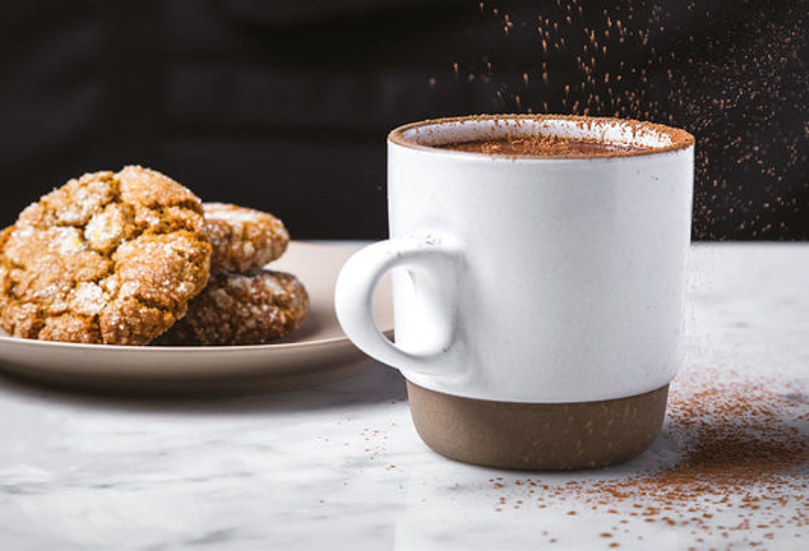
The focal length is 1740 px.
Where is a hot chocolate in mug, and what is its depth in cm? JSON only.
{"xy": [530, 286], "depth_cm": 47.3}
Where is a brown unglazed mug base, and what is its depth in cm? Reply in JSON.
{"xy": [538, 430], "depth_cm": 48.7}
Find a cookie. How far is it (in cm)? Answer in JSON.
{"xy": [242, 310], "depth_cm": 60.1}
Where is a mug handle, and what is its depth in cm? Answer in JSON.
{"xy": [416, 296], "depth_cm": 48.9}
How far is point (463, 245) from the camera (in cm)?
47.5
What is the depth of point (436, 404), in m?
0.499
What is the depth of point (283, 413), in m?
0.549
